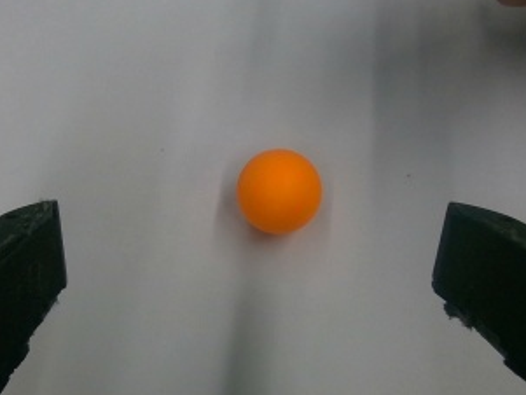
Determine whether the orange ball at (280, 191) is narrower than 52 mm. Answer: yes
